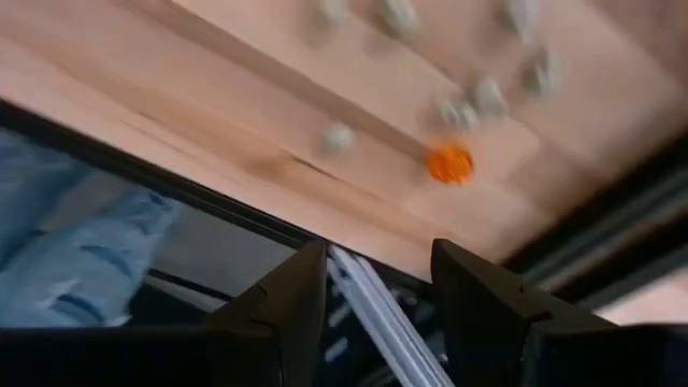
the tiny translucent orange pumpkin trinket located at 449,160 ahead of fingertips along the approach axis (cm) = 7.9
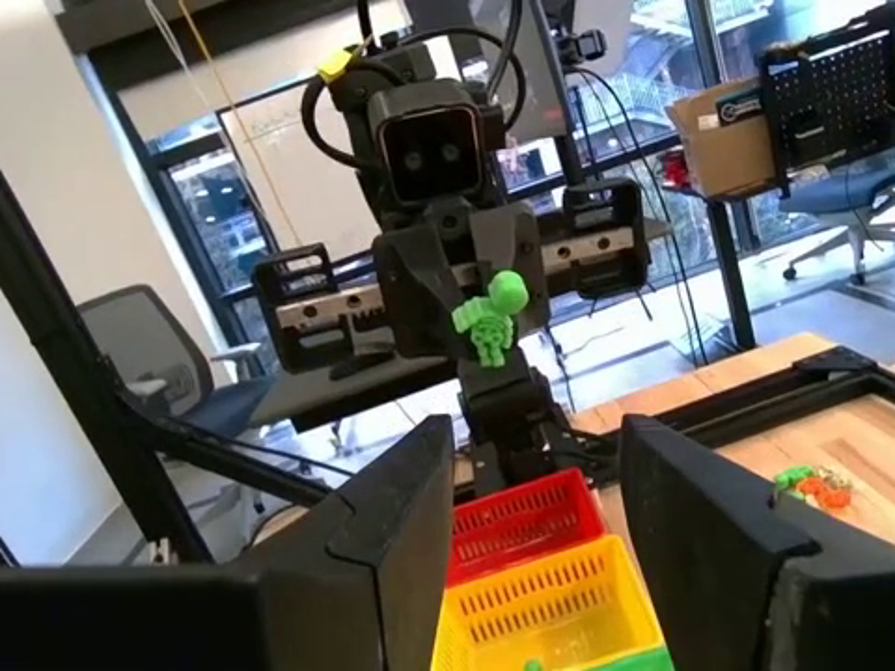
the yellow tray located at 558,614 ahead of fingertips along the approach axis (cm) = 26.6
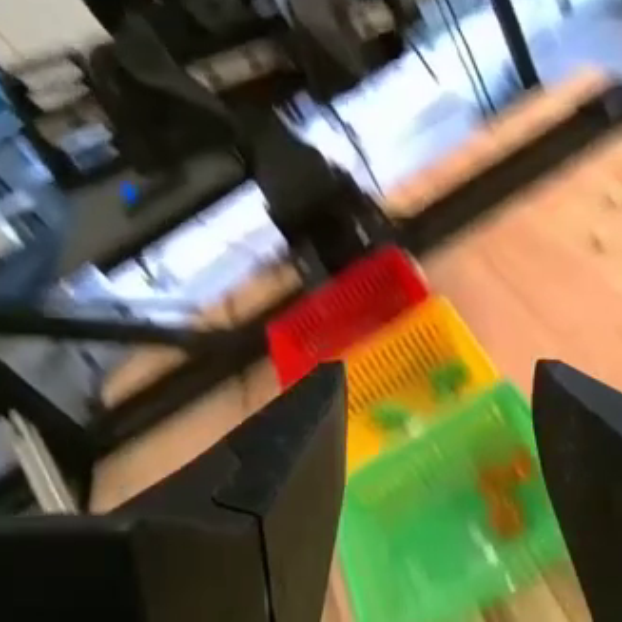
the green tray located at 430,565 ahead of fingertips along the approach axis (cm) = 22.1
